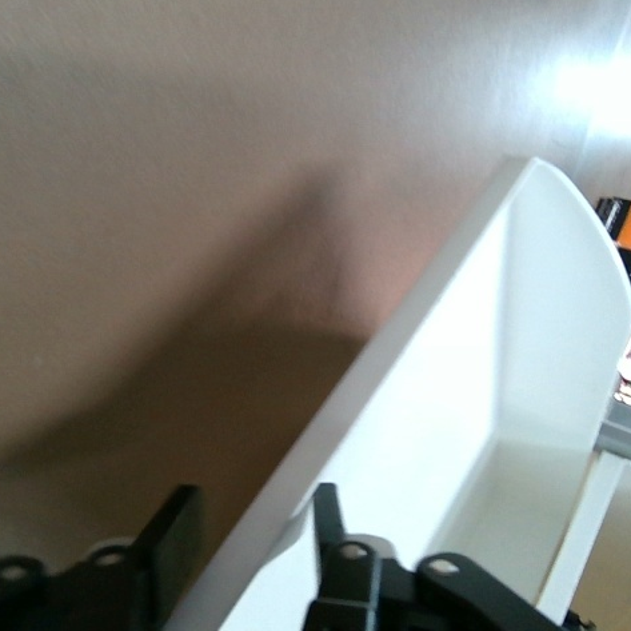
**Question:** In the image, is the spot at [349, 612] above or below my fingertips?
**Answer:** Below

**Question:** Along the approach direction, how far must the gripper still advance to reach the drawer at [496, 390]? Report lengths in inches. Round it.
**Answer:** Approx. 7 inches

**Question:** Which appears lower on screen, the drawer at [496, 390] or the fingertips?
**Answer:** The fingertips

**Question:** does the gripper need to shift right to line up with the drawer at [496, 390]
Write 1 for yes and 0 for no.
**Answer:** 1

